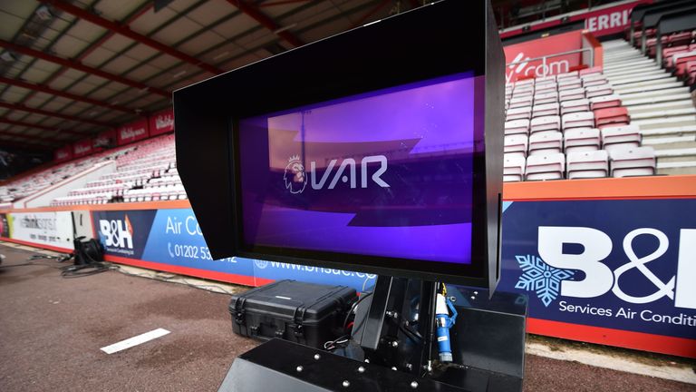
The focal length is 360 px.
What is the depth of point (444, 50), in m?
0.77
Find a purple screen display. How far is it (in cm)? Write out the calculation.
Position in the image: (365, 174)
Endpoints: (242, 189), (472, 161)
Apparent span = √((472 - 242)² + (189 - 161)²) = 232 px
Actual span ≈ 55.5 cm
Depth = focal length × actual span / apparent span = 360 × 55.5 / 232 = 86.1 cm
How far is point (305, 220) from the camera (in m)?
0.93
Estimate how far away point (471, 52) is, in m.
0.76
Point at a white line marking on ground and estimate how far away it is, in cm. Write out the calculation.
Position in the image: (135, 340)
Endpoints: (101, 350), (169, 331)
Apparent span = √((169 - 101)² + (350 - 331)²) = 71 px
Actual span ≈ 31.0 cm
Depth = focal length × actual span / apparent span = 360 × 31.0 / 71 = 157.2 cm
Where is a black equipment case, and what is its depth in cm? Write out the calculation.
Position in the image: (293, 312)
Endpoints: (230, 313), (348, 310)
Apparent span = √((348 - 230)² + (313 - 310)²) = 118 px
Actual span ≈ 50.1 cm
Depth = focal length × actual span / apparent span = 360 × 50.1 / 118 = 152.8 cm
